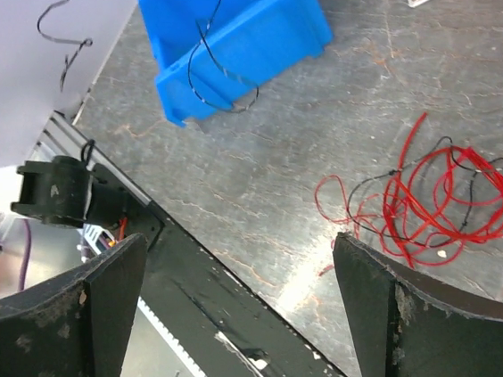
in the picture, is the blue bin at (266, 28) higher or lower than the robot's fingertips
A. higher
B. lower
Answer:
A.
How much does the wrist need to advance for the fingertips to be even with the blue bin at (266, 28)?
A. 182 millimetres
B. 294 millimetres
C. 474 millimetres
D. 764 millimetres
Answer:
B.
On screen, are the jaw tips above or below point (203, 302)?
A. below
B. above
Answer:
B.
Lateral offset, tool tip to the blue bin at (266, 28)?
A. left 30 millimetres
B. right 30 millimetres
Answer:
B.
